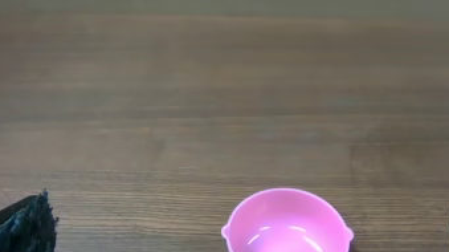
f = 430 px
Vertical misalignment, gripper frame, to the pink scoop: how much and which way? In inches, please. I'd say 6.1 inches down.
My fingers vs the pink scoop: how far apart, left to right? In inches, please. Maybe 0.7 inches right.
Tool tip moves 7 inches along its heading. Still short of the pink scoop afterwards? No.
